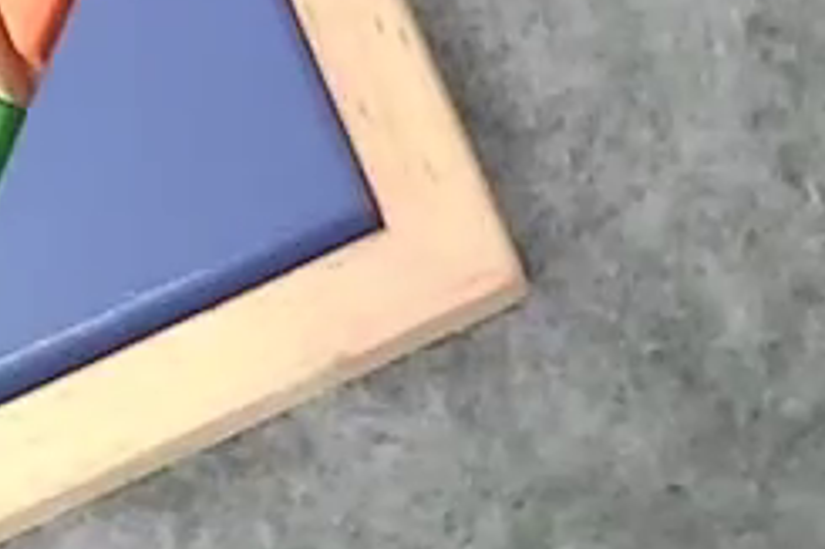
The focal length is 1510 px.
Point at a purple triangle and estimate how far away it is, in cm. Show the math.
Pixel: (156, 136)
Endpoints: (38, 88), (371, 228)
Apparent span = sqrt((371 - 38)^2 + (228 - 88)^2) = 361 px
Physical span: about 3.4 cm
Depth = focal length * physical span / apparent span = 1510 * 3.4 / 361 = 14.2 cm
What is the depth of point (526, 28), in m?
0.145
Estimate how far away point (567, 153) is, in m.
0.143
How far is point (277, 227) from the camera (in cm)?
13.6
